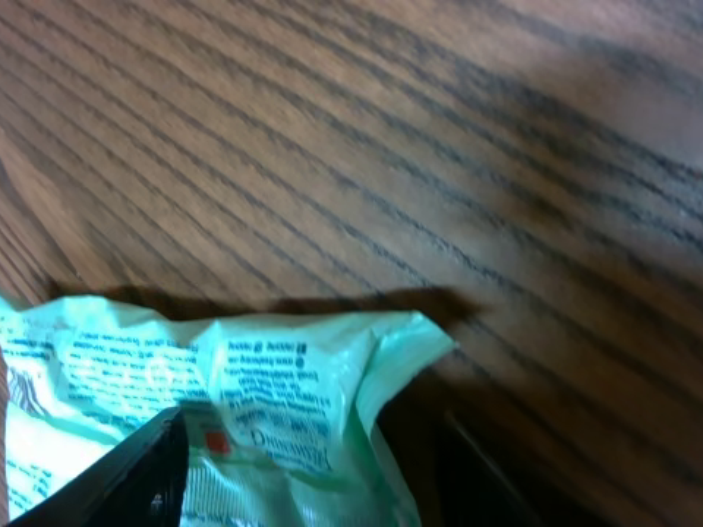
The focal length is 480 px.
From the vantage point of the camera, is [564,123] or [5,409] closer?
[564,123]

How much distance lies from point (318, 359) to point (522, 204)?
0.047 meters

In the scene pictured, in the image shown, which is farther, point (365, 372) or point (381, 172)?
point (381, 172)

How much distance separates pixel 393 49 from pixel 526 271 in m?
0.051

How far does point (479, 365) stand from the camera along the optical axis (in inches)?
3.81

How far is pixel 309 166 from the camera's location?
0.342ft

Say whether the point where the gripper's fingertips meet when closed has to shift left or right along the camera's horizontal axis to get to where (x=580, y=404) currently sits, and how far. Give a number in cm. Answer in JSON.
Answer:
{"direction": "right", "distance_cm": 5.1}

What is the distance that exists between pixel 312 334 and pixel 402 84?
53 mm

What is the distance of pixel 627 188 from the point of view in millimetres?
85

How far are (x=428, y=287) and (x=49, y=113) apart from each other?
0.384 ft

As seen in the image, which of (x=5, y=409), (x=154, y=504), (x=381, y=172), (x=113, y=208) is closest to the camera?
(x=154, y=504)

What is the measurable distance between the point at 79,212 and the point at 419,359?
0.105 m

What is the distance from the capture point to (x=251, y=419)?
0.087 metres

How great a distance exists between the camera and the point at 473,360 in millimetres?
97

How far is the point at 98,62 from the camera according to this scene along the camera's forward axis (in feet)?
0.397

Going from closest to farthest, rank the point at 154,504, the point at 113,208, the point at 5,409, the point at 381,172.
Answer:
the point at 154,504 < the point at 381,172 < the point at 113,208 < the point at 5,409

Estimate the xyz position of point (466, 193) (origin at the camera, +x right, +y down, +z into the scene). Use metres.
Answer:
(0.022, -0.013, 0.094)

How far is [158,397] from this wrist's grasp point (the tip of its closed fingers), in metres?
0.032

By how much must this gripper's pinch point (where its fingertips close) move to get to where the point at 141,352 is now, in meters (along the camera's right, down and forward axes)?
(-0.036, -0.016, 0.001)

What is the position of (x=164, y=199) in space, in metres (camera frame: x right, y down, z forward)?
(-0.048, -0.016, 0.118)

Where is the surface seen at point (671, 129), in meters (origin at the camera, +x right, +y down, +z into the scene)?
(0.053, -0.022, 0.083)

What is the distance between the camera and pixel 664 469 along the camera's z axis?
0.088 metres

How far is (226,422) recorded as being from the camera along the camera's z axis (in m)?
0.091

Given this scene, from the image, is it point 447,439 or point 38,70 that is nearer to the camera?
point 447,439

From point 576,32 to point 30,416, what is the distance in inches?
5.57

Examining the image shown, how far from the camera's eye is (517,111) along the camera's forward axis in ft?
0.294

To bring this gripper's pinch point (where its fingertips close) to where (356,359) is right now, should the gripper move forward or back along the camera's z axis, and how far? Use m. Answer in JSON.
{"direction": "back", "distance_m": 0.017}
